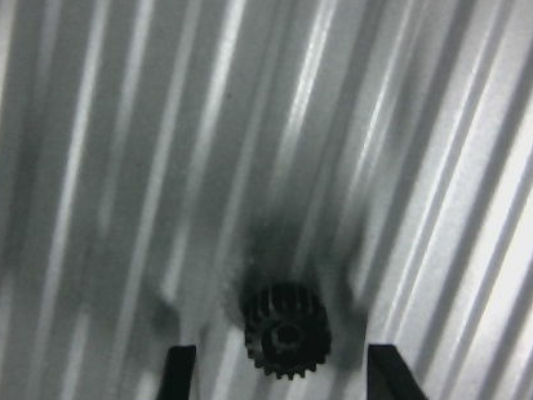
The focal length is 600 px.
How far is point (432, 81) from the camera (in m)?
0.144
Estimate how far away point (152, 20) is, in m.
0.139
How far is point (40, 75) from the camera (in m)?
0.141
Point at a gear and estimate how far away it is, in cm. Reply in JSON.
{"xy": [288, 338], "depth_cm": 15.0}
